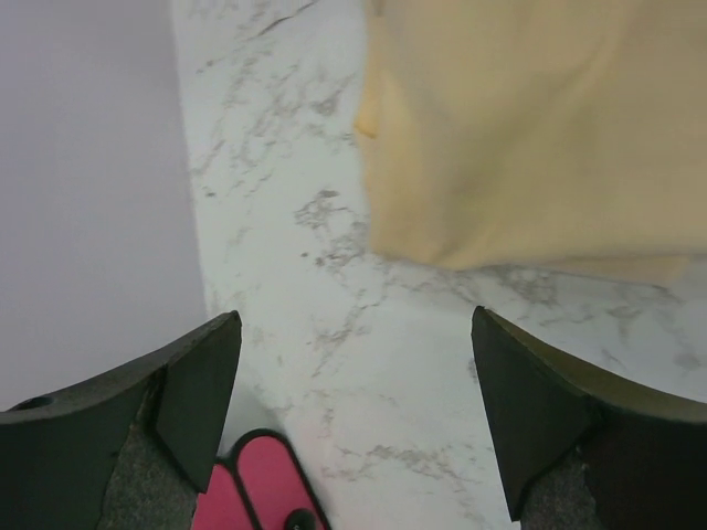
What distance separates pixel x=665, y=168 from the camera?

About 0.146 m.

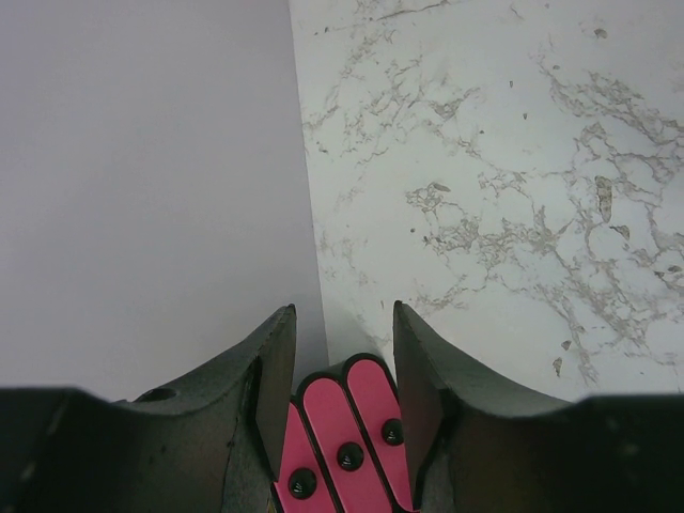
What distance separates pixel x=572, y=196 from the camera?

About 0.253 m.

